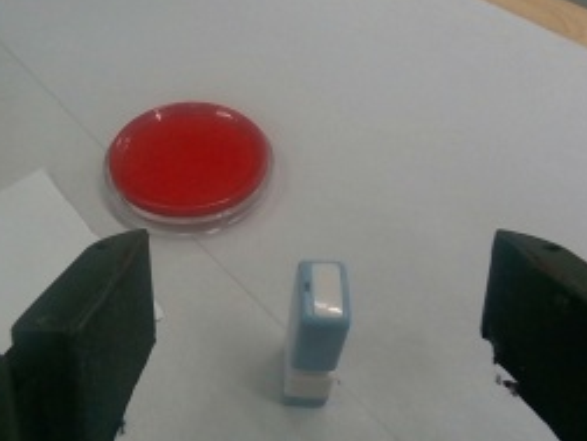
Which has more distance from the camera: the surface at x=57, y=12 or the surface at x=92, y=220? Answer in a sentence.
Answer: The surface at x=57, y=12 is the more distant one.
Let me know the depth of the surface at x=280, y=381. Tell me briefly.
Answer: Close to 7.3 inches.
camera distance: the surface at x=75, y=386 less than the surface at x=420, y=320? Yes or no?
Answer: Yes.
How far off is the surface at x=57, y=211 from whoever took this picture? Answer in a sentence.
Answer: That's 9.1 inches.
Can you tell if the surface at x=73, y=180 is more than 6.8 inches away from the camera? Yes or no?
Answer: Yes.
Measure the surface at x=57, y=12 to the surface at x=280, y=381, straight line. Tell me briefly.
Answer: 11.7 inches or so.
